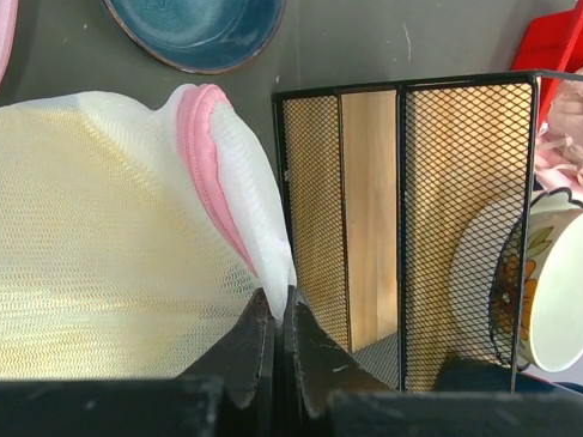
How far does the camera sit from the point at 524,87?
24.6 cm
Report the depth value at the point at 2,135.
16.8 cm
Distance of the point at 521,49 from the lens?
65.2 cm
